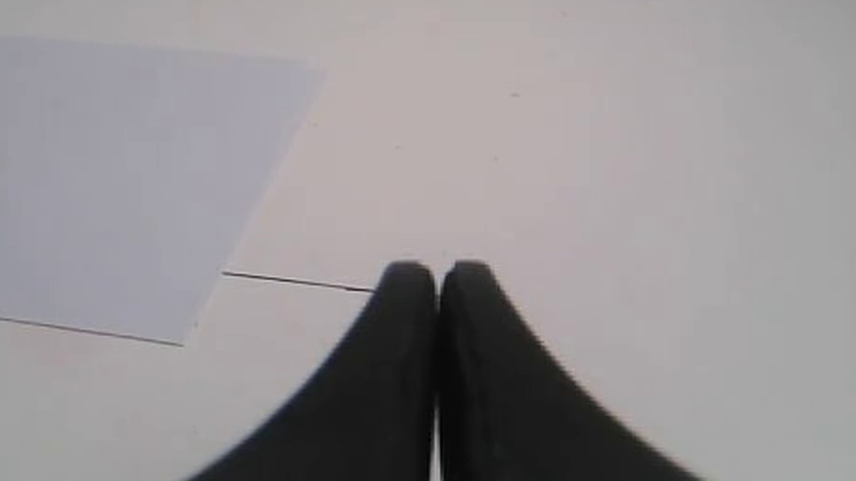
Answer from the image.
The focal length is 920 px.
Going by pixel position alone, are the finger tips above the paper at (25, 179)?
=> no
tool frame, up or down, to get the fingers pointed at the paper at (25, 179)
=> down
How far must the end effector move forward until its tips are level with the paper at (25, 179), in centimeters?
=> 29.0
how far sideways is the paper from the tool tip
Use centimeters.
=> 18.2 left
